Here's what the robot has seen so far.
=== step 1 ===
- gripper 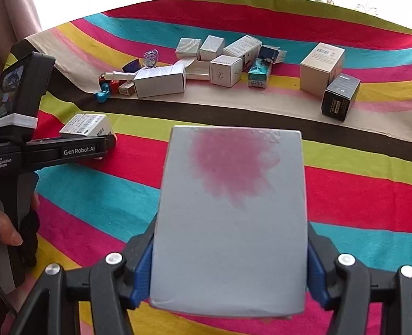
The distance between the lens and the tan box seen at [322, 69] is 28 cm.
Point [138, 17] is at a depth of 45 cm.
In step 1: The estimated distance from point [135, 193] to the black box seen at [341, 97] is 27 cm.
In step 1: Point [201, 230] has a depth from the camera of 9 cm.
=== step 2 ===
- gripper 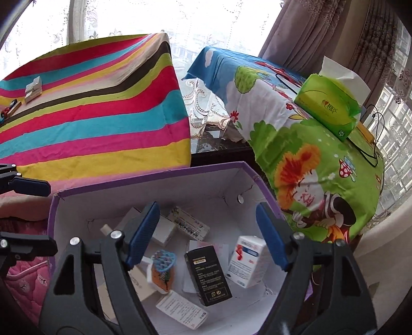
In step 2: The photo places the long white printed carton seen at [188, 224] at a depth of 25 cm.
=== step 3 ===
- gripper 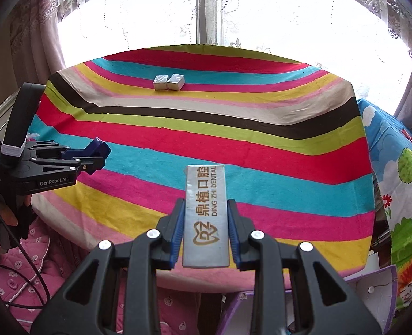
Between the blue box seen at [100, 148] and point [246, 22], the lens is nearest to the blue box seen at [100, 148].
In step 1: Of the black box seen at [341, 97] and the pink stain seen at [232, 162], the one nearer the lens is the pink stain.
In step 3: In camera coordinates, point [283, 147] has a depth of 29 cm.
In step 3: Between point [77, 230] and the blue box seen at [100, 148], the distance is 12 cm.
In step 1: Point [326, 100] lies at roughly 26 cm from the camera.
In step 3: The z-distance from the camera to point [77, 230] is 17 cm.
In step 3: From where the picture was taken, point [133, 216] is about 19 cm away.
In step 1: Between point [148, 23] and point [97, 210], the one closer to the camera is point [97, 210].
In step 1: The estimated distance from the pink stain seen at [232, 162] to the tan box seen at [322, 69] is 28 cm.
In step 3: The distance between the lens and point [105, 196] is 21 cm.
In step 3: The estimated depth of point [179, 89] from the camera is 47 cm.
